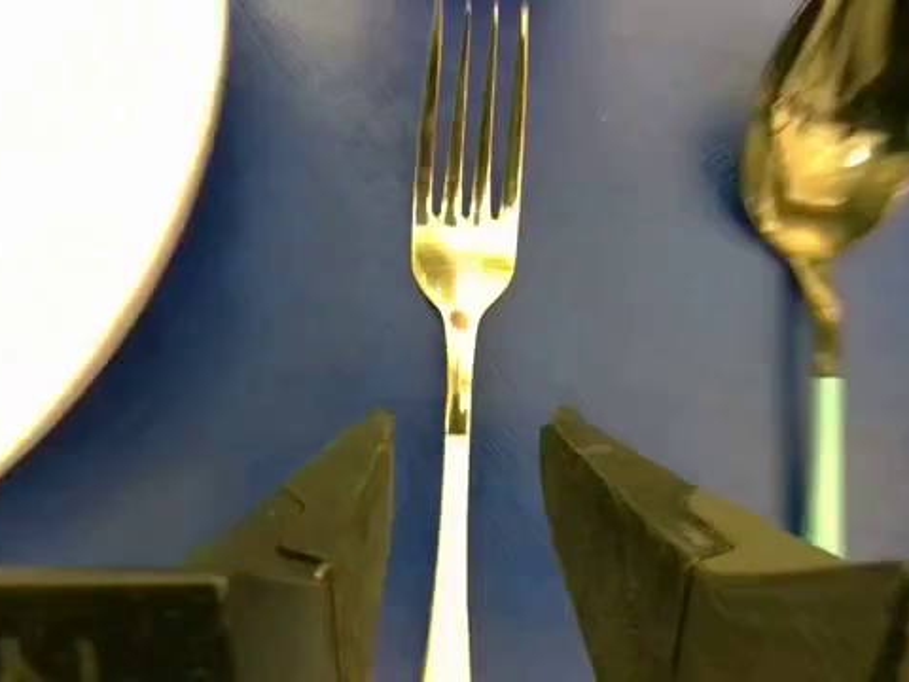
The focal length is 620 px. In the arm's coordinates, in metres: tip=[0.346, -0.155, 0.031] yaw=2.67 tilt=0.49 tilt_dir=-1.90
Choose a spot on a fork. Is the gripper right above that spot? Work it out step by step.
Fork: at (466, 239)
Where the gripper would land: (479, 434)
Gap right in the image: about -0.003 m
Gap up in the image: about 0.042 m
Image right, in the arm's axes = (cos(yaw), sin(yaw)) = (cos(2.67), sin(2.67)) = (-0.891, 0.454)
Image up, in the arm's axes = (-sin(yaw), cos(yaw)) = (-0.454, -0.891)
Move = gap right * image right + gap up * image up = -0.003 * (-0.891, 0.454) + 0.042 * (-0.454, -0.891) = (-0.016, -0.039) m
Goal = tip + move = (0.346, -0.155) + (-0.016, -0.039) = (0.330, -0.194) m
Length of the move = sqrt((-0.016)^2 + (-0.039)^2) = 0.042 m
Lined up (within 0.02 m)? 0.042 >= 0.02, so no
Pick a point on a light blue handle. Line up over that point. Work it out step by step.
Light blue handle: at (828, 463)
Where the gripper would land: (479, 434)
Gap right in the image: about 0.074 m
Gap up in the image: about -0.006 m
Image right, in the arm's axes = (cos(yaw), sin(yaw)) = (cos(2.67), sin(2.67)) = (-0.891, 0.454)
Image up, in the arm's axes = (-sin(yaw), cos(yaw)) = (-0.454, -0.891)
Move = gap right * image right + gap up * image up = 0.074 * (-0.891, 0.454) + (-0.006) * (-0.454, -0.891) = (-0.063, 0.039) m
Goal = tip + move = (0.346, -0.155) + (-0.063, 0.039) = (0.283, -0.116) m
Length of the move = sqrt((-0.063)^2 + 0.039^2) = 0.074 m
Lined up already (within 0.02 m)? 0.074 >= 0.02, so no
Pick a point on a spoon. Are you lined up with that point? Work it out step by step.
Spoon: at (836, 135)
Where the gripper would land: (479, 434)
Gap right in the image: about 0.074 m
Gap up in the image: about 0.062 m
Image right, in the arm's axes = (cos(yaw), sin(yaw)) = (cos(2.67), sin(2.67)) = (-0.891, 0.454)
Image up, in the arm's axes = (-sin(yaw), cos(yaw)) = (-0.454, -0.891)
Move = gap right * image right + gap up * image up = 0.074 * (-0.891, 0.454) + 0.062 * (-0.454, -0.891) = (-0.094, -0.022) m
Goal = tip + move = (0.346, -0.155) + (-0.094, -0.022) = (0.252, -0.177) m
Length of the move = sqrt((-0.094)^2 + (-0.022)^2) = 0.097 m
Lined up (within 0.02 m)? 0.097 >= 0.02, so no
